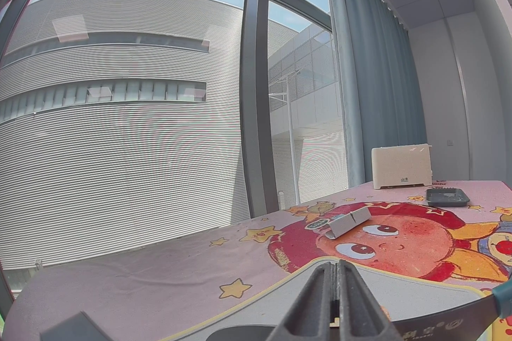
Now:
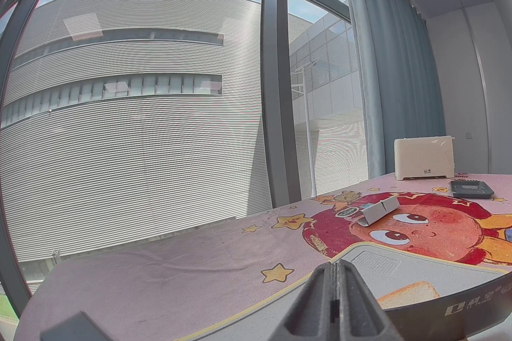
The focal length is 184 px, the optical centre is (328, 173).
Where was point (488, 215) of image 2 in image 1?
[462, 224]
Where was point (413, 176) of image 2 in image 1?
[390, 185]
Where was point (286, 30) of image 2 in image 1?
[265, 39]
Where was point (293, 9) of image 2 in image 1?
[279, 18]
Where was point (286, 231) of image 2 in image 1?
[253, 244]
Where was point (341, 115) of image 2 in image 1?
[321, 124]
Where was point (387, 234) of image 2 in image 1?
[353, 247]
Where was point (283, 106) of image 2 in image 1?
[260, 116]
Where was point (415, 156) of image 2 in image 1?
[392, 165]
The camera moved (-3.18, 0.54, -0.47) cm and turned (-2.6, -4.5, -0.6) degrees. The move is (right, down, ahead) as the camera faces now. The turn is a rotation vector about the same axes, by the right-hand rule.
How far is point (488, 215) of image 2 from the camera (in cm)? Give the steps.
In image 1: (462, 224)
Lens distortion: too large to triangulate
Depth ≈ 24.9 cm
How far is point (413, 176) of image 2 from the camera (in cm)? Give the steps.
In image 1: (390, 185)
Lens distortion: small
With the camera's turn undone = (390, 185) rotated by (2.6, 4.5, 0.6) degrees = (406, 178)
Disparity in x = 406 − 413 = -7 px, too small to triangulate
Depth ≈ 66.8 cm
